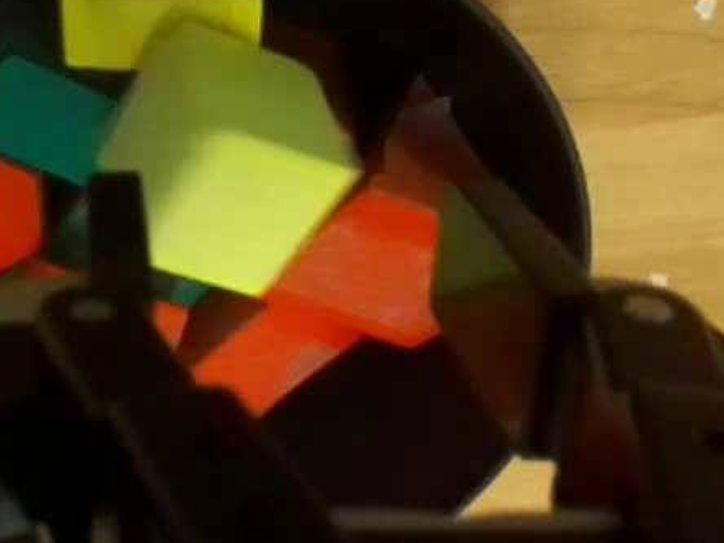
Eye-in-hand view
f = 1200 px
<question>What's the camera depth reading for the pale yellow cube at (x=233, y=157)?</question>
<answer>Looking through the camera, the pale yellow cube at (x=233, y=157) is about 189 millimetres away.</answer>
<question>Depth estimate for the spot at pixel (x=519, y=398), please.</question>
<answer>In camera coordinates, the spot at pixel (x=519, y=398) has a depth of 157 millimetres.</answer>
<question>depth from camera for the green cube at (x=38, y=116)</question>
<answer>The green cube at (x=38, y=116) has a depth from the camera of 210 millimetres.</answer>
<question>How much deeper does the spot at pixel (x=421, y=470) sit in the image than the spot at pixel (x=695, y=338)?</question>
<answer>Compared with the spot at pixel (x=695, y=338), the spot at pixel (x=421, y=470) is farther from the lens by 126 millimetres.</answer>
